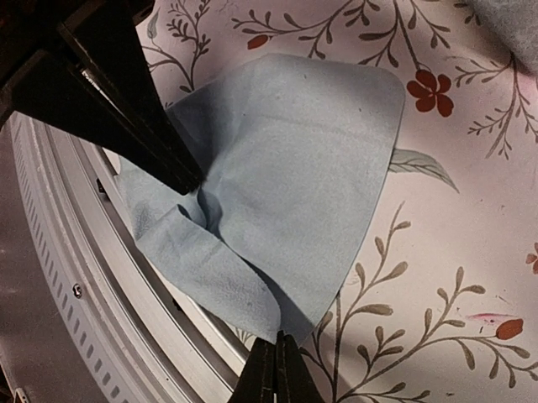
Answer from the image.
claw tip to the cloth at (290, 138) distance: 7.6 cm.
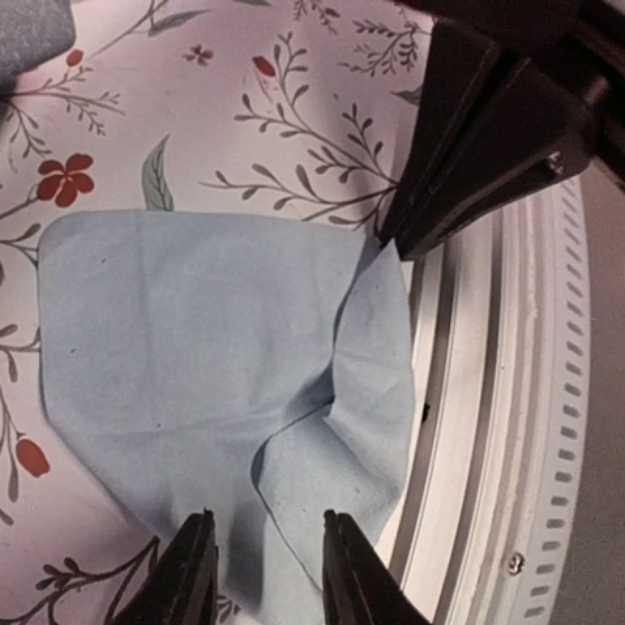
claw tip to the pale blue cloth at (227, 352) distance: 5.1 cm.
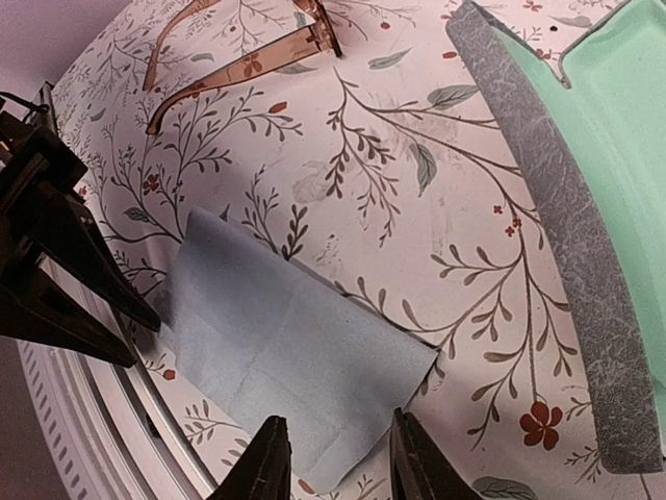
claw tip to the pale blue cloth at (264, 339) distance: 6.5 cm.
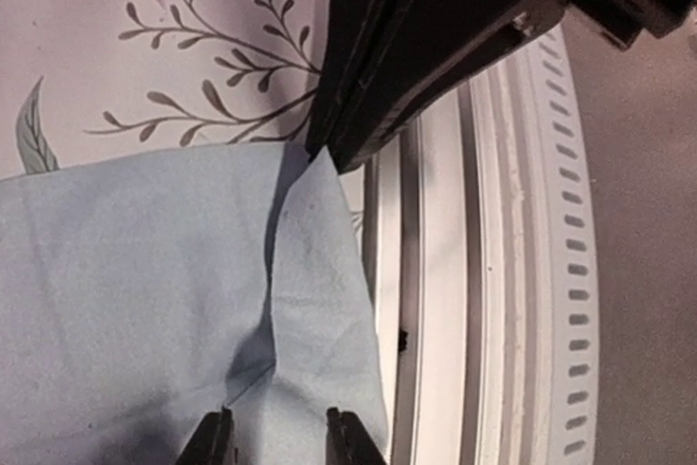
claw tip to the pale blue cloth at (119, 299) distance: 4.9 cm.
